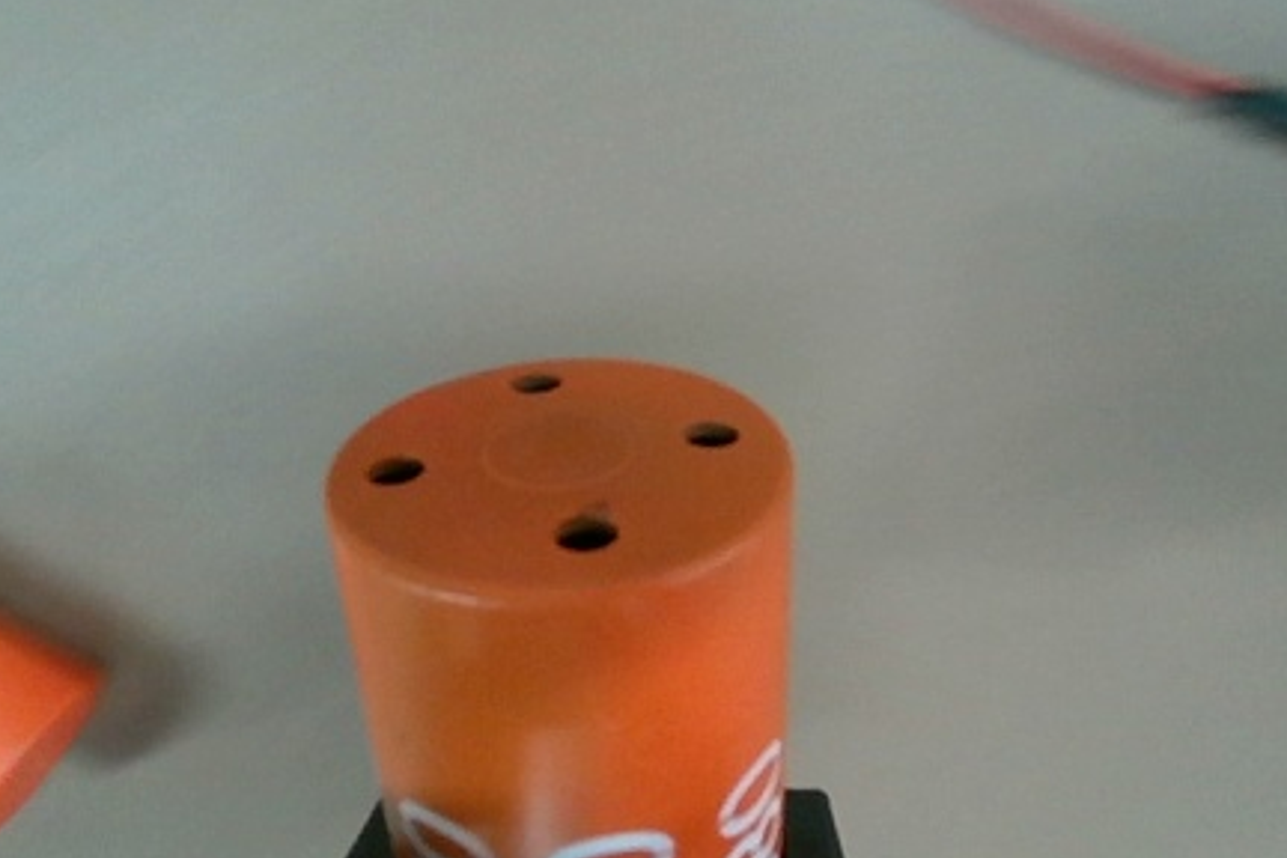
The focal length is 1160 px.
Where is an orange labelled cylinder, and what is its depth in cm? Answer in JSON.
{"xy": [564, 531], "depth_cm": 10.0}
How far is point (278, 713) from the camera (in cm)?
30.9
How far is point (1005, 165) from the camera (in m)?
0.26
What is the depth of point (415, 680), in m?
0.10
